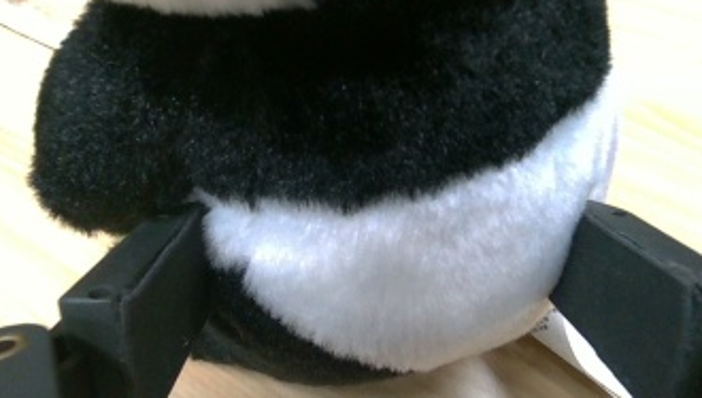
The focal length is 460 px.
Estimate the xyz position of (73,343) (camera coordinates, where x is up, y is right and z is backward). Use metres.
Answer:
(-0.019, -0.036, -0.059)

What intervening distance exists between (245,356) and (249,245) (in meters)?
0.031

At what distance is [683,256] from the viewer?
71 millimetres

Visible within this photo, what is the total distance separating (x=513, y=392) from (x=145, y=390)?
4.44 inches

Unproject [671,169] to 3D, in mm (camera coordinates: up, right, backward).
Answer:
(13, 137, -198)

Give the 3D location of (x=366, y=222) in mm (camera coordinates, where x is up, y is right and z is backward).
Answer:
(-4, 3, -74)

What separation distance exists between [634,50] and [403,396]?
0.743 ft

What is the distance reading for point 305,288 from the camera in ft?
0.261

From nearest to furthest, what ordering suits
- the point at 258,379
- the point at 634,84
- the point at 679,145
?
the point at 258,379, the point at 679,145, the point at 634,84

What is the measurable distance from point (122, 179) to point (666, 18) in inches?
12.39

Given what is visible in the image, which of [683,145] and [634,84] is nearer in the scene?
[683,145]

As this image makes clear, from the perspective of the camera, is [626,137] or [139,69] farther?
[626,137]

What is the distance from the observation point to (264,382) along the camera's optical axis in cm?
13.7

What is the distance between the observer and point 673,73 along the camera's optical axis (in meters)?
0.240

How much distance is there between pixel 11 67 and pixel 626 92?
297 mm

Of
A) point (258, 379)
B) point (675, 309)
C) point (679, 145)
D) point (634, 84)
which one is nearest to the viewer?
point (675, 309)

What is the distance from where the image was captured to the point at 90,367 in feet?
0.198

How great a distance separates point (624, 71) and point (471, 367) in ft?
0.600

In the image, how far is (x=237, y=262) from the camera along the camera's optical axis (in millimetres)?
82

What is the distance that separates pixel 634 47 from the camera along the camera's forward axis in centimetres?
25.2

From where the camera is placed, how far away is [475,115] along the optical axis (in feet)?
0.233

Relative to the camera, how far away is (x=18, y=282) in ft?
0.495

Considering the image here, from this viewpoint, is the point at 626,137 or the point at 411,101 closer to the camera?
the point at 411,101
